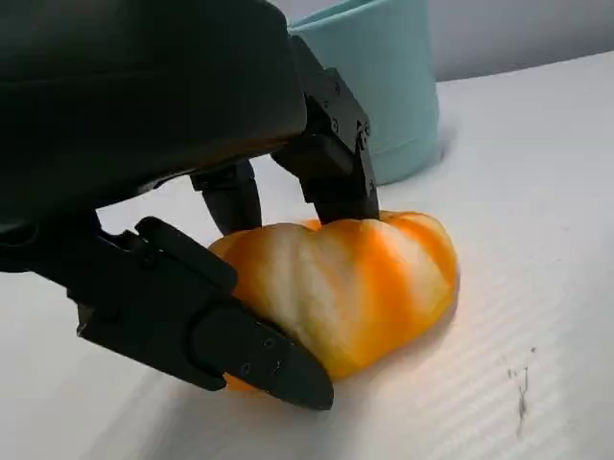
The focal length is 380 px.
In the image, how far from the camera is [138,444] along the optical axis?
0.140 meters

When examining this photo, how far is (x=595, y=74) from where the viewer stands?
0.253 m

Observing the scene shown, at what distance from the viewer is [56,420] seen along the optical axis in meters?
0.165

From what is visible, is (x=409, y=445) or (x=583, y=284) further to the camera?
(x=583, y=284)

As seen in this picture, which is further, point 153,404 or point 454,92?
point 454,92

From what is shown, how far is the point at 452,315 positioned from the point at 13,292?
32.4 cm

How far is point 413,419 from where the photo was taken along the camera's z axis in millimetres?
113

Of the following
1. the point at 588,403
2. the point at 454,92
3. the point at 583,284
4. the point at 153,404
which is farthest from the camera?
the point at 454,92

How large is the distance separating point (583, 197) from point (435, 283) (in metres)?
0.088

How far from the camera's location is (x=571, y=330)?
0.118 m

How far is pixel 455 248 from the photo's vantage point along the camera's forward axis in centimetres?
16.4

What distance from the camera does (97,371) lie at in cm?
18.2

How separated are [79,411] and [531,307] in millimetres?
189

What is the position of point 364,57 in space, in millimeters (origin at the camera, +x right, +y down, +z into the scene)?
(25, -84, 181)

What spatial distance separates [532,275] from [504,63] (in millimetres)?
289

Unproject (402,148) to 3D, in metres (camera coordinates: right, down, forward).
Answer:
(0.051, -0.048, 0.215)

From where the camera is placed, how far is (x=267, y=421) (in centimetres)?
13.0

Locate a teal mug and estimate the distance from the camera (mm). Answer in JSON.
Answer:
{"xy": [385, 85], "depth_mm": 191}
